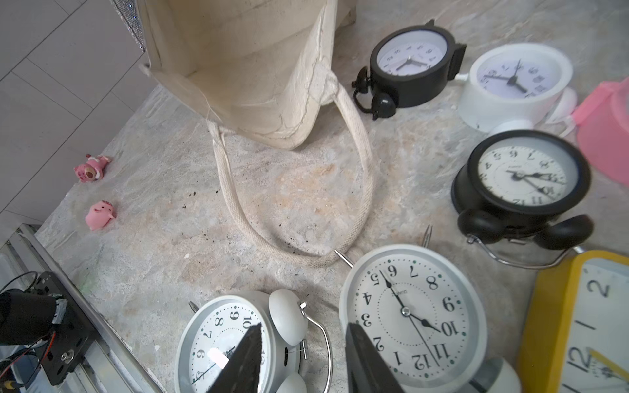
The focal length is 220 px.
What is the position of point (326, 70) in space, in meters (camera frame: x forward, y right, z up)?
(0.206, 0.019, 0.118)

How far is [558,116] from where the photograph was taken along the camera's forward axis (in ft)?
0.776

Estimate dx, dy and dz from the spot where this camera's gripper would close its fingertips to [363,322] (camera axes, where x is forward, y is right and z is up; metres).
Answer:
(0.087, 0.047, -0.039)

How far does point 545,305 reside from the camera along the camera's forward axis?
16.6cm

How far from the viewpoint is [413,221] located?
0.243 m

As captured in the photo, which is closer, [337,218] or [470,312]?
[470,312]

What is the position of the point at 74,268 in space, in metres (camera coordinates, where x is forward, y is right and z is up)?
(0.395, -0.416, -0.104)

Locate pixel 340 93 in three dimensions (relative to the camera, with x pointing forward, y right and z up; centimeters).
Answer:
(20.5, 3.3, 9.8)

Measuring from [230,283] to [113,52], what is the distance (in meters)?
0.672

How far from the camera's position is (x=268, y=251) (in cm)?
27.1

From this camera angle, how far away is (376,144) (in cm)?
29.8

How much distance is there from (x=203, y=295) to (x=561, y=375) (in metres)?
0.328

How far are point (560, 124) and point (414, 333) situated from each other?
0.268 meters

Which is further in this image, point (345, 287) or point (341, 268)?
point (341, 268)

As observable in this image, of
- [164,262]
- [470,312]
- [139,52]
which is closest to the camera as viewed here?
[470,312]

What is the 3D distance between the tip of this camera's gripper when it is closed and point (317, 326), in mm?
147

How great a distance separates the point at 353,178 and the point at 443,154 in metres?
0.108

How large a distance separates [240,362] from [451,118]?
1.086ft

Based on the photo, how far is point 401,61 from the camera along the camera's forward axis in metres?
0.300

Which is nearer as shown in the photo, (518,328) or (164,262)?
(518,328)

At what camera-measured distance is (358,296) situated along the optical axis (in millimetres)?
190

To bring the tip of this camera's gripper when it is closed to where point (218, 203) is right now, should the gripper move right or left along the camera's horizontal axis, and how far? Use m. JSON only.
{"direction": "left", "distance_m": 0.138}

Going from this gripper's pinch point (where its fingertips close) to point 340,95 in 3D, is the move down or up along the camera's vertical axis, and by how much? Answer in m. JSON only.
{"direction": "up", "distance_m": 0.147}

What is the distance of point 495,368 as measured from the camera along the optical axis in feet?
0.474

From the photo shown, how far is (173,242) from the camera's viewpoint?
344mm

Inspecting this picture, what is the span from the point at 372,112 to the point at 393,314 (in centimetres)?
25.5

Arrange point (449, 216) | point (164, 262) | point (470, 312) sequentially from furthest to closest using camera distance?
point (164, 262)
point (449, 216)
point (470, 312)
